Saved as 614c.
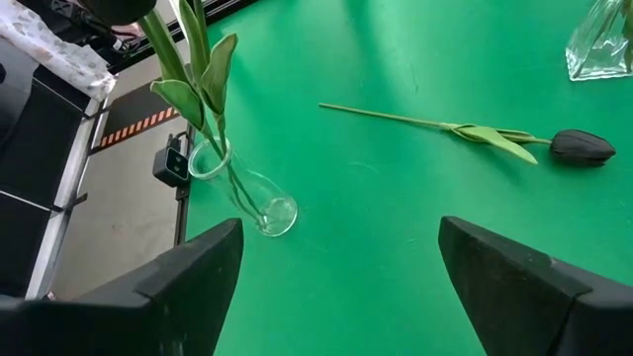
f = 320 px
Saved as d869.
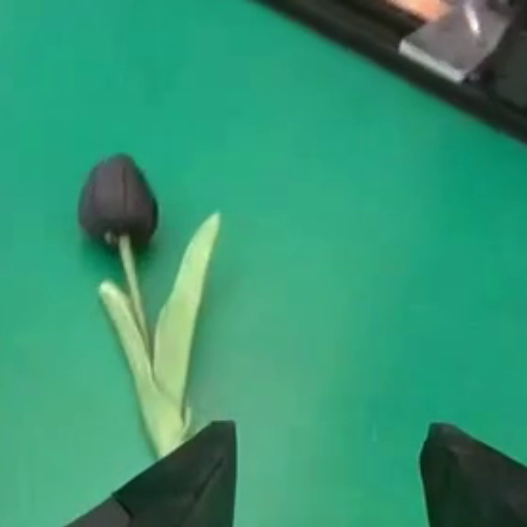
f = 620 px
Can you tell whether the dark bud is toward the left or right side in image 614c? right
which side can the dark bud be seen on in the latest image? left
